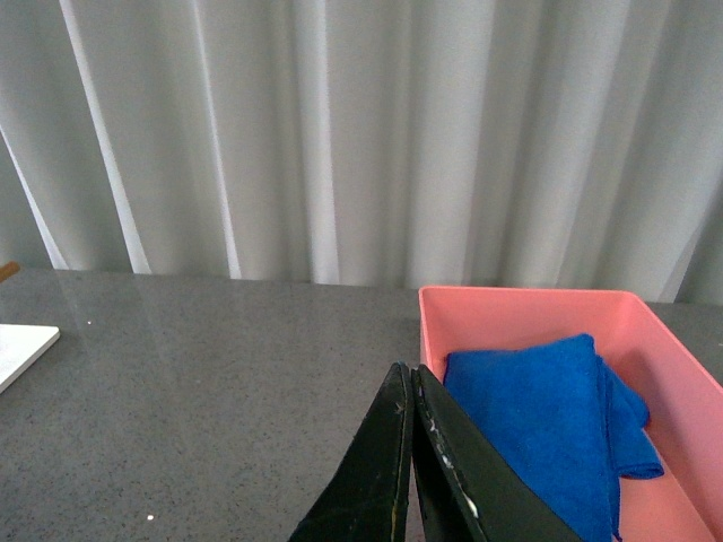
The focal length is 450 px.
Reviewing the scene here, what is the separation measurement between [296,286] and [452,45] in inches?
16.15

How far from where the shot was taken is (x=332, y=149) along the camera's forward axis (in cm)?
60.0

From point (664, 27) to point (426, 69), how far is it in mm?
279

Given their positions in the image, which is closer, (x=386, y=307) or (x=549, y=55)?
(x=549, y=55)

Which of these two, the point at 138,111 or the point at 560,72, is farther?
the point at 138,111

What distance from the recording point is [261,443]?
0.448 meters

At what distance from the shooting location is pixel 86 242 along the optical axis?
748mm

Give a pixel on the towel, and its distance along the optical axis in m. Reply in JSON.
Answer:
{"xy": [542, 429], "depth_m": 0.396}

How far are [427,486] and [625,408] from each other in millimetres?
450

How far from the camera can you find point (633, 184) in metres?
0.627

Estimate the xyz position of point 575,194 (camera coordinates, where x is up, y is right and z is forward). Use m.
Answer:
(0.108, 0.283, 0.592)

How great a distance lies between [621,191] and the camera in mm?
636

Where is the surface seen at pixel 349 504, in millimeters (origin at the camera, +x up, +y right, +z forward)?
(-31, -2, 62)

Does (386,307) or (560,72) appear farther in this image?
(386,307)

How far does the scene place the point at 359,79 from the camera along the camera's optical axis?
568 mm

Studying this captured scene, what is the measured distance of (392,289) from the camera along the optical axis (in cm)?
72.7

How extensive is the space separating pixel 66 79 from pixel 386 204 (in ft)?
1.575

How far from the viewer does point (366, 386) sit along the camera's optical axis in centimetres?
52.0

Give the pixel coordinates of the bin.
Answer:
[531,303]
